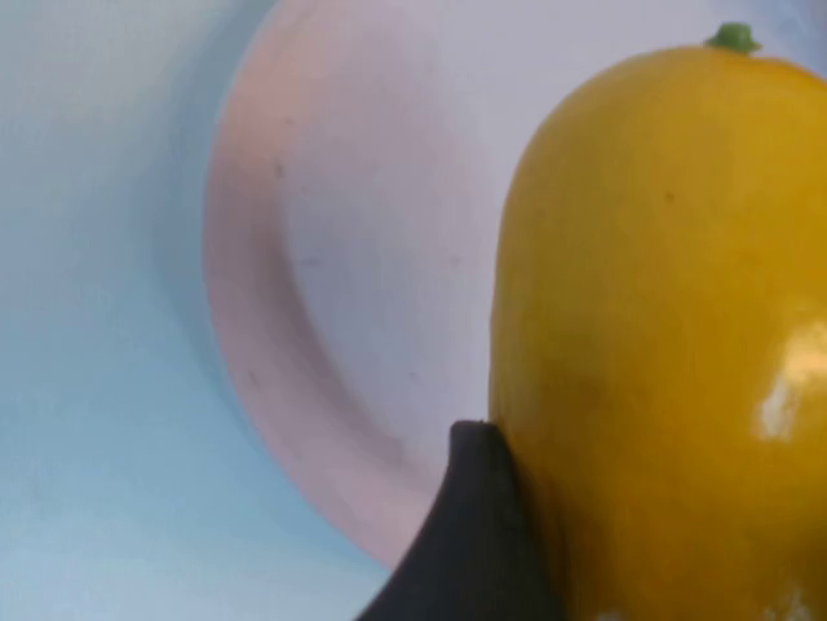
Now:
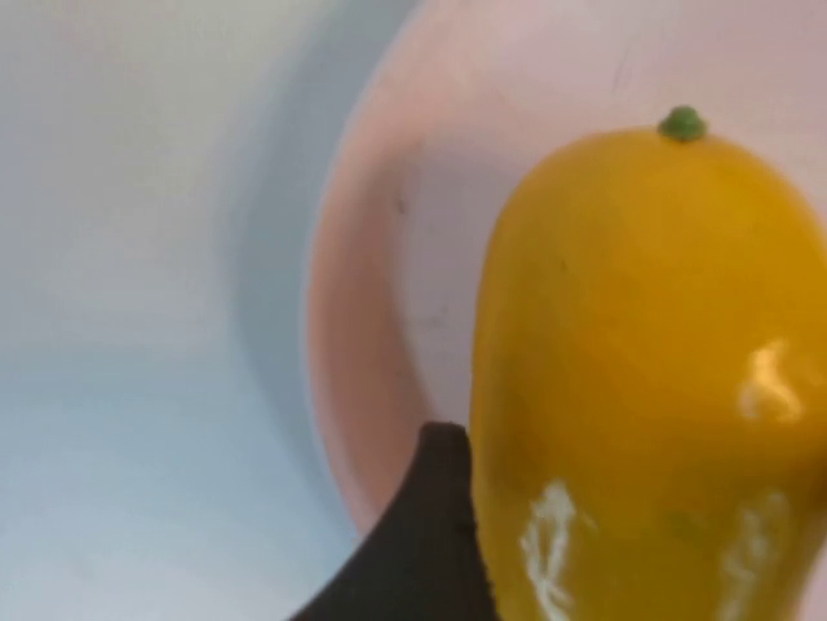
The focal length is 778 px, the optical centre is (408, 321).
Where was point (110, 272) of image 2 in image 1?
[54, 232]
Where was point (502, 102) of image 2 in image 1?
[352, 82]
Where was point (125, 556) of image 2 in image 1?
[76, 477]
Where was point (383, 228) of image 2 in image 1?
[267, 185]
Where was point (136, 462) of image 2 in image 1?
[82, 394]
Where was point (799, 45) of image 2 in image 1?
[566, 31]
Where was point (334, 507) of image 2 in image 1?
[245, 423]
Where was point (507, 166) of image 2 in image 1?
[360, 132]
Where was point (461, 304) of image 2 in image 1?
[334, 245]
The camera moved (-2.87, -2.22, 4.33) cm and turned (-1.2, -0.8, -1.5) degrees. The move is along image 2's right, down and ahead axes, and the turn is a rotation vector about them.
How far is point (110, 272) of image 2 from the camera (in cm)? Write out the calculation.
In image 1: (54, 232)
Lens distortion: small
With the camera's turn undone = (54, 232) rotated by (1.2, 0.8, 1.5) degrees = (69, 207)
Parallax in y = 207 − 272 = -65 px
Pixels from centre = 207 − 321 = -114 px
Depth = (focal length × move down − pixels from centre × move ahead) ÷ parallax = (778 × (-2.22) − (-114) × 4.33) ÷ (-65) = (-1727.16 − (-493.62)) ÷ (-65) = -1233.54 ÷ (-65) = 19.0 cm
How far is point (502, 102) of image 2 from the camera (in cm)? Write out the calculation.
In image 1: (352, 82)
Lens distortion: small
With the camera's turn undone = (352, 82) rotated by (1.2, 0.8, 1.5) degrees = (369, 63)
Parallax in x = 369 − 502 = -133 px
Pixels from centre = 369 − 408 = -39 px
Depth = (focal length × move right − pixels from centre × move ahead) ÷ parallax = (778 × (-2.87) − (-39) × 4.33) ÷ (-133) = (-2232.86 − (-168.87)) ÷ (-133) = -2063.99 ÷ (-133) = 15.5 cm
